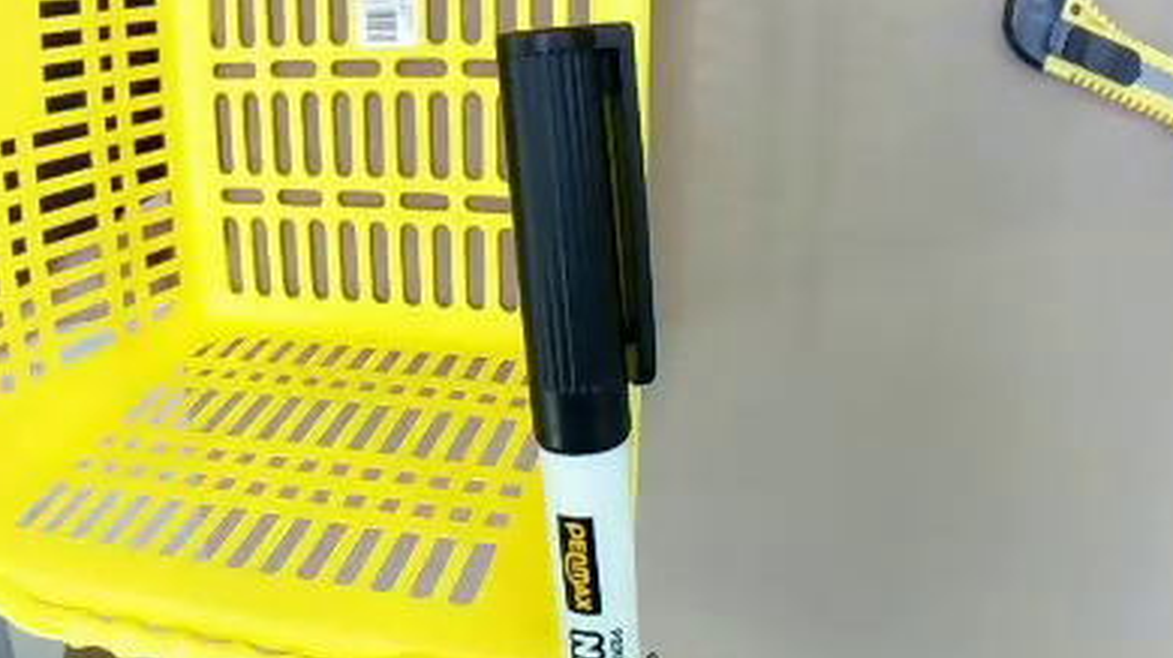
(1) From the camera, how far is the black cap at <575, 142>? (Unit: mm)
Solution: About 109 mm
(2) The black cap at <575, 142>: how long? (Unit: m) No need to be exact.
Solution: About 0.05 m
